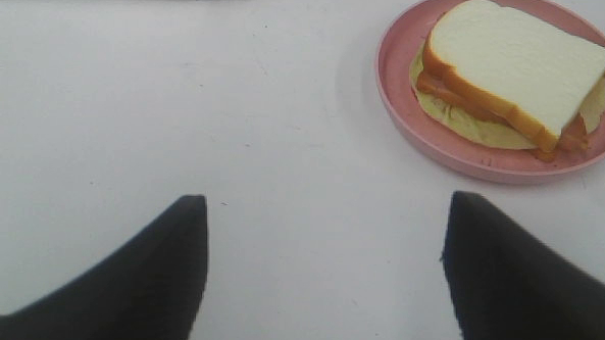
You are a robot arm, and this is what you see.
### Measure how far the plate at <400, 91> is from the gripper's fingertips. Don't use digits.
thirty-two centimetres

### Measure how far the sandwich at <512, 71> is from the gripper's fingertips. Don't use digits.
thirty-one centimetres

